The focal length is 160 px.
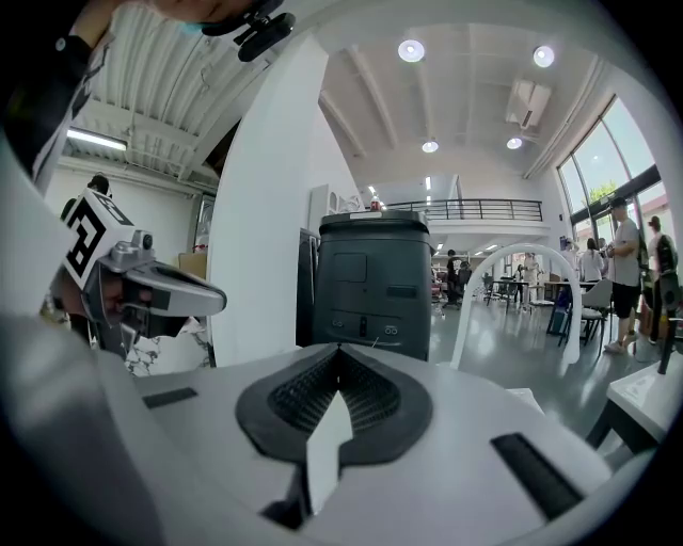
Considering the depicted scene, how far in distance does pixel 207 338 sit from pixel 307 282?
67.5 centimetres

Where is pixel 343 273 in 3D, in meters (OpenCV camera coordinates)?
(0.005, 0.023, 0.701)

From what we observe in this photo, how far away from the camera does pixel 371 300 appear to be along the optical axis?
647 millimetres

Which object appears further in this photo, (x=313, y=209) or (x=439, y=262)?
(x=439, y=262)

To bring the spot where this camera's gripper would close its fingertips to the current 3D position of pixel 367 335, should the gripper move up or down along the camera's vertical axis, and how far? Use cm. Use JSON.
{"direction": "down", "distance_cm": 22.9}

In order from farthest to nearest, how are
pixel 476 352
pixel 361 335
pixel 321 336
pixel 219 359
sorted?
pixel 476 352 > pixel 321 336 > pixel 361 335 > pixel 219 359

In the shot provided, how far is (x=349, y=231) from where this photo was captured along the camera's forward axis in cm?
70.2

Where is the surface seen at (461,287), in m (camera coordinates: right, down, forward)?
(2.901, 0.468, 3.375)

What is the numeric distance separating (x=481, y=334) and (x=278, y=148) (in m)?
3.077

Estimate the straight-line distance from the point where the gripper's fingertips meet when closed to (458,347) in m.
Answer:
0.273

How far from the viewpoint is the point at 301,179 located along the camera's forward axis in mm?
585

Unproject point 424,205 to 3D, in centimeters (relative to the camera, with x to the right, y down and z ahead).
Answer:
(292.4, -224.2, 516.0)

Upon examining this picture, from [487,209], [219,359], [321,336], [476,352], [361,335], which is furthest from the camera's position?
[487,209]

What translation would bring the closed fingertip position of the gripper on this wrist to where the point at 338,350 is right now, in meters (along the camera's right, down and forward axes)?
(0.005, 0.001, -0.007)

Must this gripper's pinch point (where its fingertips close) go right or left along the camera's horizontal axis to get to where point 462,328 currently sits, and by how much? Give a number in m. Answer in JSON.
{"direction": "right", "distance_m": 0.222}

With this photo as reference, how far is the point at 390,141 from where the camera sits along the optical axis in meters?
4.408

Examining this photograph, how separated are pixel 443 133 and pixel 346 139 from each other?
309.7cm

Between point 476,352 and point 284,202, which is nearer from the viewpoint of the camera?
point 284,202

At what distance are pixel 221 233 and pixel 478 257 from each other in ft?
22.621

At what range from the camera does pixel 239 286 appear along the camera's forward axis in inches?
15.46

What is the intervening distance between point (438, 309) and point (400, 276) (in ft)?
12.884

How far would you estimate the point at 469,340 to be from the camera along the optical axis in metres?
1.801

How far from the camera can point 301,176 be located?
581mm

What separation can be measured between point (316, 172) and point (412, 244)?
203.3 centimetres

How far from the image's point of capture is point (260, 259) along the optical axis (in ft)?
1.479

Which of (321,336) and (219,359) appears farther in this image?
(321,336)

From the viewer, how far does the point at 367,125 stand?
3909 mm
